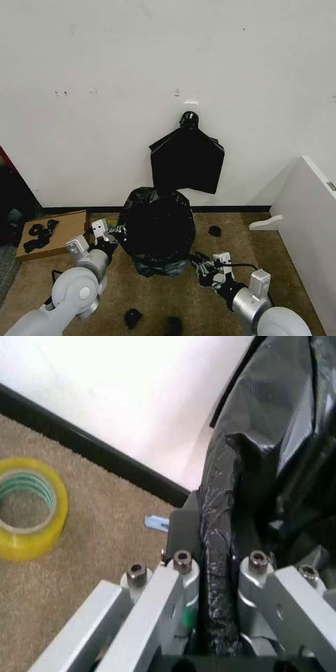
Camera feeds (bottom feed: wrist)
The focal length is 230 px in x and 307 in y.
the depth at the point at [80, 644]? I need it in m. Maybe 0.064m.
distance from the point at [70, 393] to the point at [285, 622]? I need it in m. Around 0.432m, point to point.
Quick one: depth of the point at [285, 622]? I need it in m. I'd estimate 0.070m.
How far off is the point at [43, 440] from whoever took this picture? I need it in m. Around 0.462m.
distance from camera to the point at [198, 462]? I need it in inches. It's 18.8in away.
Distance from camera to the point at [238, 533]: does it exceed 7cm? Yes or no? yes
